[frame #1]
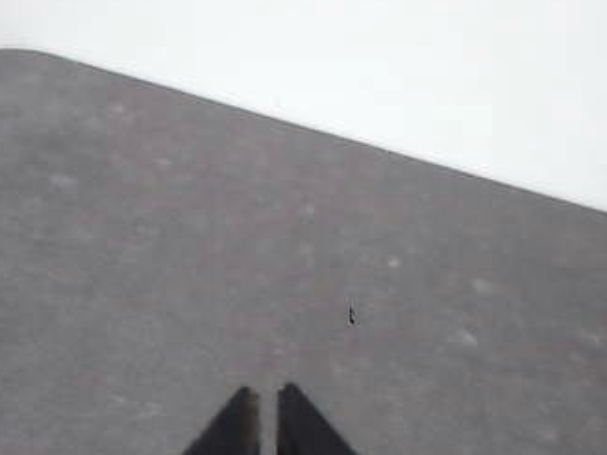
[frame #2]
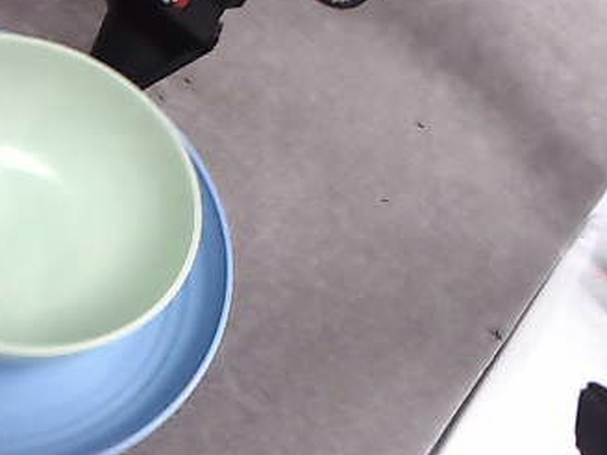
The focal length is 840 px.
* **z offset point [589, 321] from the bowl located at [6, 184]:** 167mm
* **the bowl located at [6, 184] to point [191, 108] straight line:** 177mm
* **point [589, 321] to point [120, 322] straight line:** 319mm
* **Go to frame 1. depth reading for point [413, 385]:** 487mm
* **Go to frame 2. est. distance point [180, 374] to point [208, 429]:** 52mm
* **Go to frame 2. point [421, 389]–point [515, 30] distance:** 355mm
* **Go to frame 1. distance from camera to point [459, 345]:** 536mm
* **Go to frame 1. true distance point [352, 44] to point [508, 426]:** 372mm
